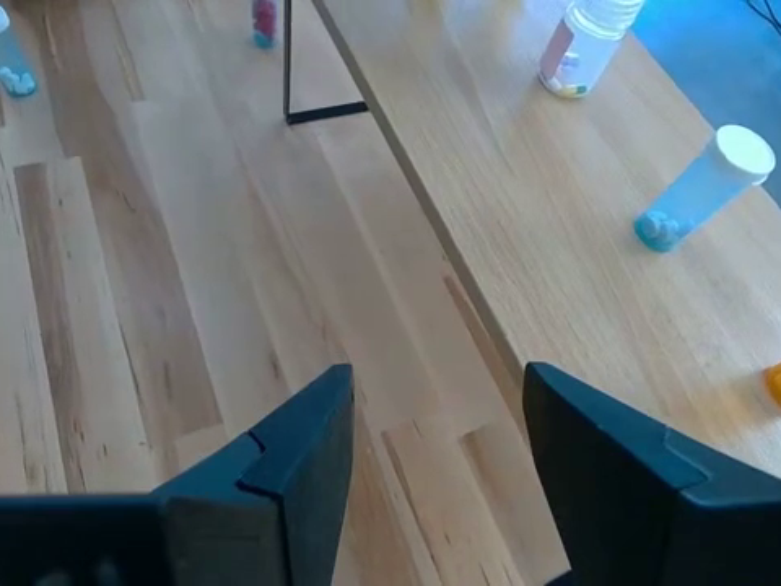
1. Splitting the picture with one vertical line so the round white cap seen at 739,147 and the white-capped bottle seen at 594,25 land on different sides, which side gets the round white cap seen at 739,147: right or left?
right
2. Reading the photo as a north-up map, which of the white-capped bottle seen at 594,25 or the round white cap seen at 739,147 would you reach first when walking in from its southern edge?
the round white cap
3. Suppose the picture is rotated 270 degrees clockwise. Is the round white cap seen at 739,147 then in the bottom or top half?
top
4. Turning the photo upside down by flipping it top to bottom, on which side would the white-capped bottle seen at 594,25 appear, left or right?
right
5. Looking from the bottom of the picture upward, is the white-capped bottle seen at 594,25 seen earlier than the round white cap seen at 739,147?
no
